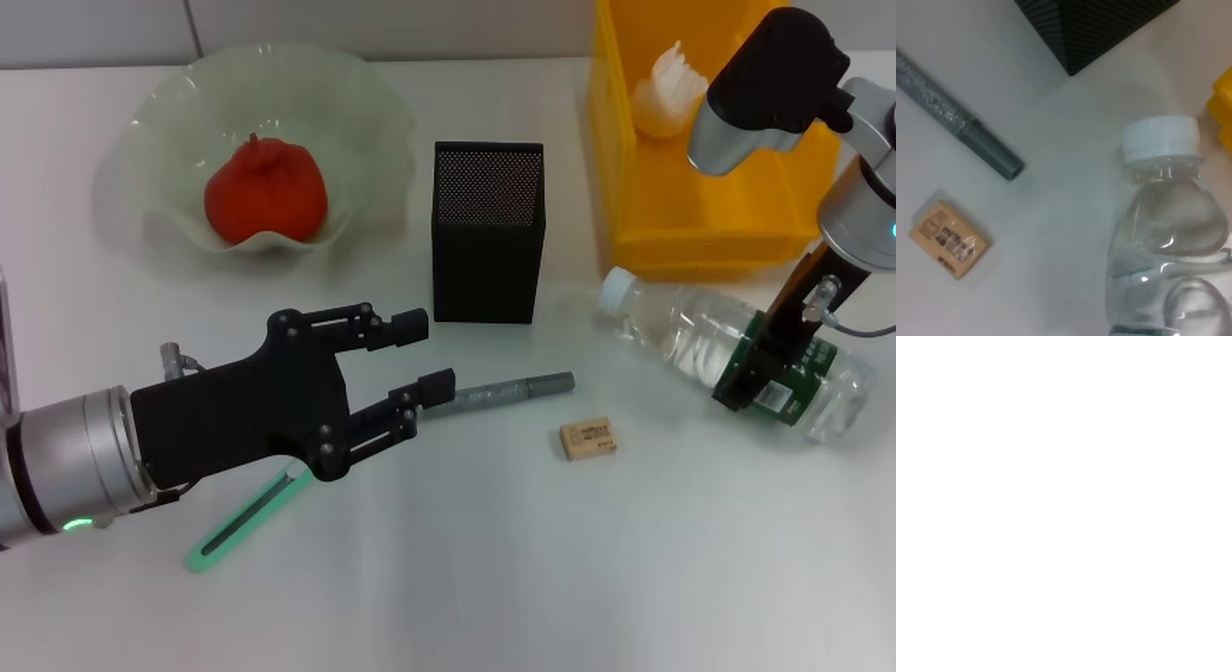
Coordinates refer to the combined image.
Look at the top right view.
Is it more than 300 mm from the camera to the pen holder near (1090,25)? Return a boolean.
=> False
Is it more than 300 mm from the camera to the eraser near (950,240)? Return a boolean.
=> False
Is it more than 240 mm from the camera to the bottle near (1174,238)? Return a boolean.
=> False
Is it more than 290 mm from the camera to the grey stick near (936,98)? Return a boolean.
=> False
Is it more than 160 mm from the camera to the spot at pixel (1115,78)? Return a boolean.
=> True
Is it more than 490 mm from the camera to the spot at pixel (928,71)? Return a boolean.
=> False
